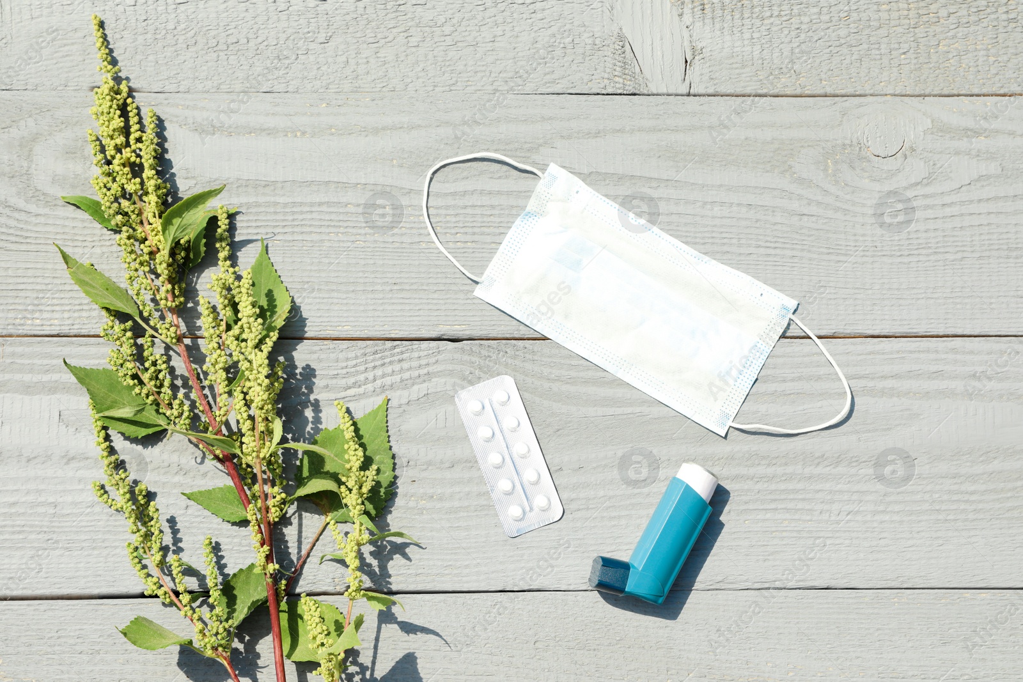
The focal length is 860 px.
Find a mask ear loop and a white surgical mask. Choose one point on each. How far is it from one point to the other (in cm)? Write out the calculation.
Mask ear loop: pixel (428, 196), depth ≈ 54.2 cm
White surgical mask: pixel (634, 301), depth ≈ 54.3 cm
Difference in the image plane ≈ 14.6 cm
Depth difference = 54.3 - 54.2 = 0.1 cm
Total distance = sqrt(difference in the image plane^2 + depth difference^2) = sqrt(14.6^2 + 0.1^2) = 14.6 cm
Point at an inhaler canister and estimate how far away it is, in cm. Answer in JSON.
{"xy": [661, 540], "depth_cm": 51.1}
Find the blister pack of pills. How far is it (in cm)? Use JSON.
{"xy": [509, 455], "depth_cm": 53.4}
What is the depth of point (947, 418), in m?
0.541
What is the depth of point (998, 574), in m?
0.535
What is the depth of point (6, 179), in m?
0.533
